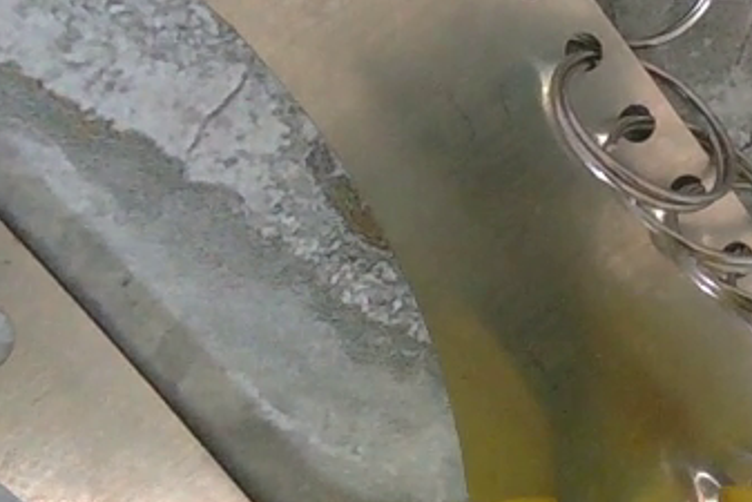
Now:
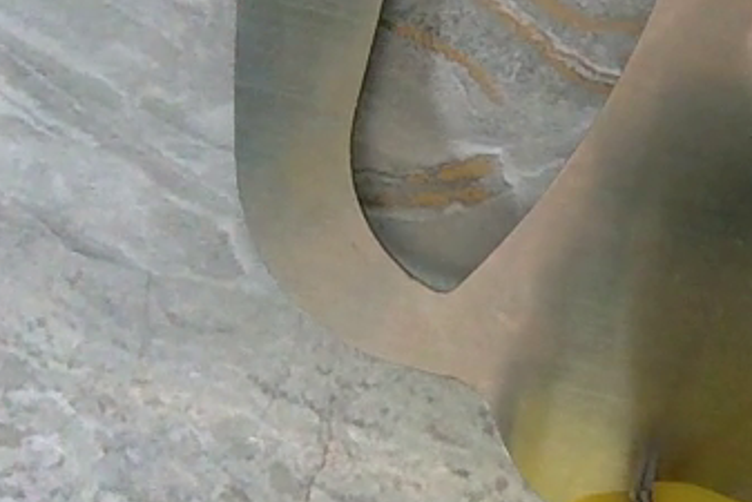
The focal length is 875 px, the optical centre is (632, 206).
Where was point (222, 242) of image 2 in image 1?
out of view
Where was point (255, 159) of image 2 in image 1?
out of view
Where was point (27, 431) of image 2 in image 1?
out of view
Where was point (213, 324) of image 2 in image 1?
out of view
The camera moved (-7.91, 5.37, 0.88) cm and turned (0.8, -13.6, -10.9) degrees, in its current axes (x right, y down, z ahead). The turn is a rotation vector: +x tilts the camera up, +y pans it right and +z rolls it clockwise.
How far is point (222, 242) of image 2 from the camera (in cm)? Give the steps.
In image 1: out of view, so can't triangulate
Depth ≈ 10.6 cm
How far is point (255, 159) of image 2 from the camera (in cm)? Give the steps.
In image 1: out of view, so can't triangulate
Depth ≈ 10.5 cm
